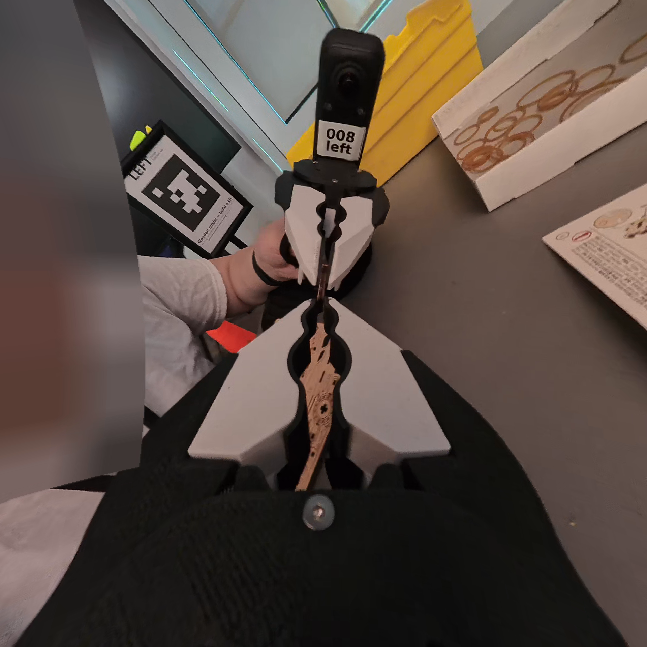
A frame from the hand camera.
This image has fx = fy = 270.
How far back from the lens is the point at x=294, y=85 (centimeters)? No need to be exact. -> 224 centimeters.
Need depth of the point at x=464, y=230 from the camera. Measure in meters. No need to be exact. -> 0.24 meters.
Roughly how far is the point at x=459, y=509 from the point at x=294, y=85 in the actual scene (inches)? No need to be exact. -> 117 inches.
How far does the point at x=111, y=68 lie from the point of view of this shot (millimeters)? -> 1005 millimeters.
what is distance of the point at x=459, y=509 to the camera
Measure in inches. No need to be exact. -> 2 inches.
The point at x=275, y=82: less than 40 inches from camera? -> No.
